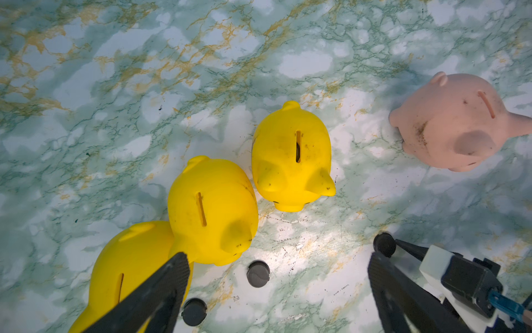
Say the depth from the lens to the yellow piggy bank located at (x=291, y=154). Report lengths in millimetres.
190
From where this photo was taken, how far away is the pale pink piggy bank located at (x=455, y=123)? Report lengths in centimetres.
21.1
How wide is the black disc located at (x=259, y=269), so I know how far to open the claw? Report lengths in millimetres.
34
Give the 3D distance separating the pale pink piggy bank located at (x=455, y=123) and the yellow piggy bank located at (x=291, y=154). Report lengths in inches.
7.5
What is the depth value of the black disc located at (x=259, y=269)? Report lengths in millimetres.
282
